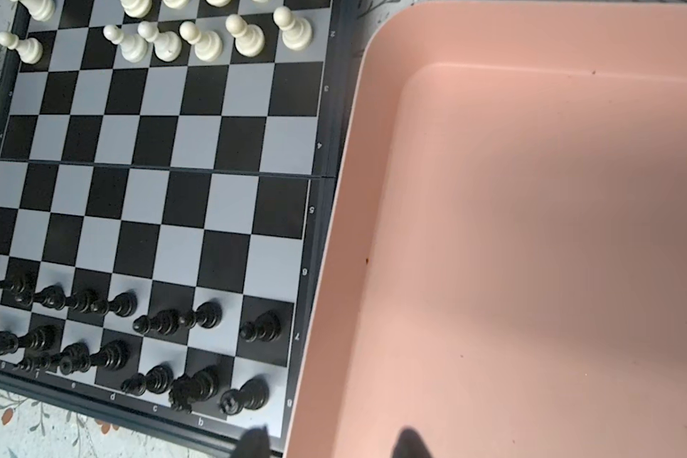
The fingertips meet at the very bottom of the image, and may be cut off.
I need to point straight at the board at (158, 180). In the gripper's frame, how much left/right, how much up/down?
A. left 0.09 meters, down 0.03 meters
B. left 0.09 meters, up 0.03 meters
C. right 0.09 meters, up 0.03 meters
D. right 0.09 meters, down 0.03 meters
A
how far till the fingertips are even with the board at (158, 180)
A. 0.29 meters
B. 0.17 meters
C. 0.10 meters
B
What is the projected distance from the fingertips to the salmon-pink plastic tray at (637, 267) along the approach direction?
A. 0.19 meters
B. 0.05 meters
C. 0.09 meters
C
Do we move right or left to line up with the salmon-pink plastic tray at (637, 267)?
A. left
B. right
B
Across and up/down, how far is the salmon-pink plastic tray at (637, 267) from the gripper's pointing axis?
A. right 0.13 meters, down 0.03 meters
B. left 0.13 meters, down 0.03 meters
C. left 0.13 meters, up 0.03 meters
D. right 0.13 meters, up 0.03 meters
A
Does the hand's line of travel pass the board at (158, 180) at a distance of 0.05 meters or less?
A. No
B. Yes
A
